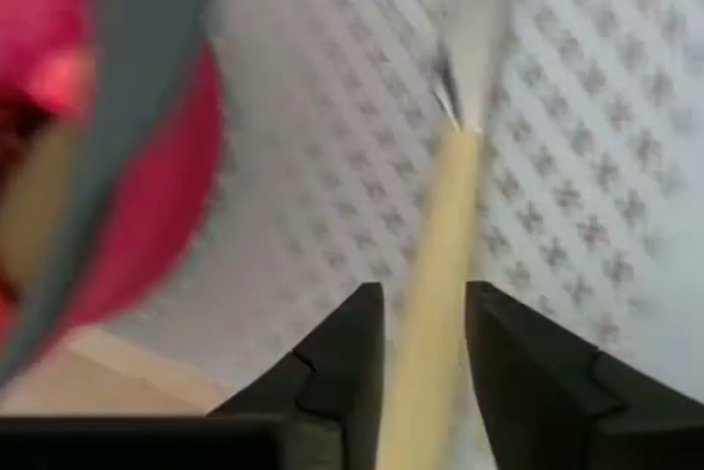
how far till the fingertips are even with the cream-handled knife located at (418, 402)
I need it in cm.
=> 2.6 cm
